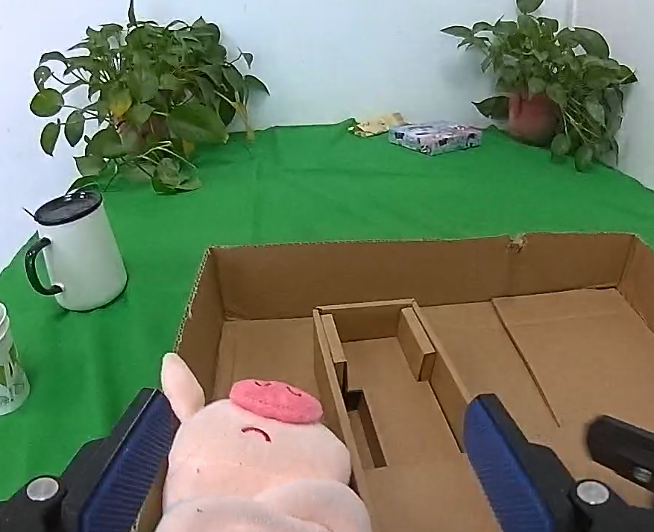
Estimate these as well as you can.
Input: distance camera pixel 330,289
In inches, please. Number only.
Output: 16.0
Input: For this image, is the camera closer to pixel 444,80 or not, when compared with pixel 599,504?
Output: no
Input: How much farther from the viewer is pixel 425,86 than pixel 233,360 (inches)? Number only.
Output: 29.1
